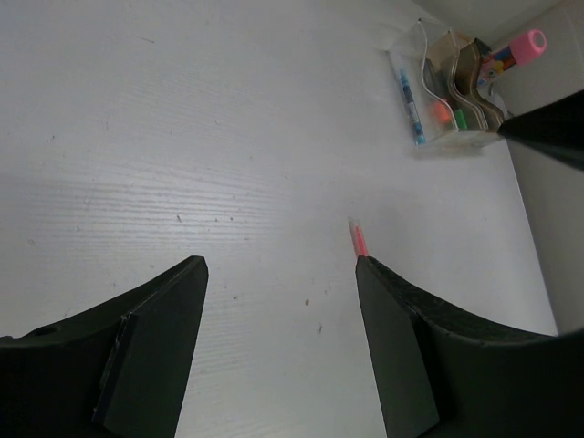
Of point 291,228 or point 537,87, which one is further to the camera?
point 537,87

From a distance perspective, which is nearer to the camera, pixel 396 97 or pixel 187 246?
pixel 187 246

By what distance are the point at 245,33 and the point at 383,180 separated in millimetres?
218

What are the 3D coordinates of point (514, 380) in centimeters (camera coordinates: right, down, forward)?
(3.0, 2.1, 4.8)

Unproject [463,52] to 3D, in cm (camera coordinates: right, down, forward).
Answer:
(25.3, -25.8, 53.1)

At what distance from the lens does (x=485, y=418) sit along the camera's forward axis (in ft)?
0.183

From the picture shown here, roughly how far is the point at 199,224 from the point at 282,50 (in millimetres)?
219

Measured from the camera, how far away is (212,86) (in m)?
0.307

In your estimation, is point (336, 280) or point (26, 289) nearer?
point (26, 289)

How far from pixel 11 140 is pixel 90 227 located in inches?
2.62

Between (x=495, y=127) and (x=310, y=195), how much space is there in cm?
34.6

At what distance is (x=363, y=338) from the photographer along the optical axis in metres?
0.341

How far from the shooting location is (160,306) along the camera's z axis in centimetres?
9.7

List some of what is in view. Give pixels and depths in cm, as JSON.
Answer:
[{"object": "bench", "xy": [182, 137], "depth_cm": 27.8}, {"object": "pink cap", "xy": [529, 42], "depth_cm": 52.8}, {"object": "organiser", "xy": [456, 100], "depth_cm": 50.0}, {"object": "blue pen", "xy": [408, 96], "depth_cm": 50.0}]

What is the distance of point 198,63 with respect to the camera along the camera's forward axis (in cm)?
30.4

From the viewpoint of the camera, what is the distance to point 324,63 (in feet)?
1.350

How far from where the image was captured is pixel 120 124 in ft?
0.822

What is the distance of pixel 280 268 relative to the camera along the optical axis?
30.3 centimetres
